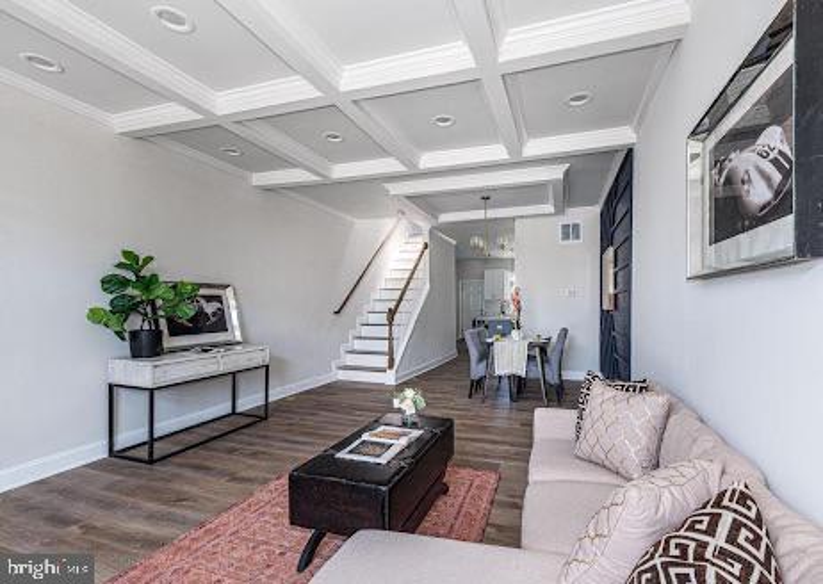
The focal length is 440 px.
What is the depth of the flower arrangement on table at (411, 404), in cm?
269.7
